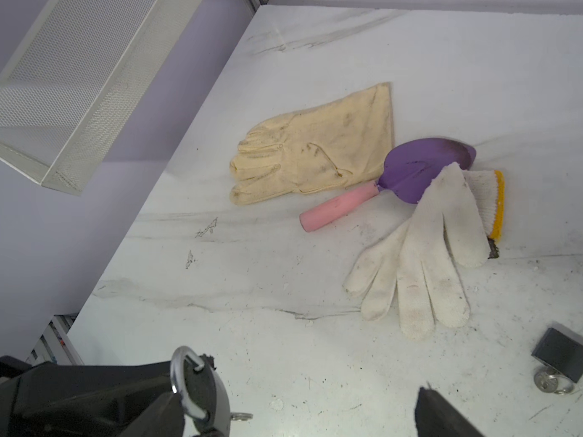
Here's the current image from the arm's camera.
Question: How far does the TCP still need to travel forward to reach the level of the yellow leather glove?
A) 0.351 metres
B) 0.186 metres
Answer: A) 0.351 metres

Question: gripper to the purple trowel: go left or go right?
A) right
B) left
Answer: A) right

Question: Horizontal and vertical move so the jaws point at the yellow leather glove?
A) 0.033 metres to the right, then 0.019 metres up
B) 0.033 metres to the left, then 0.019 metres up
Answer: A) 0.033 metres to the right, then 0.019 metres up

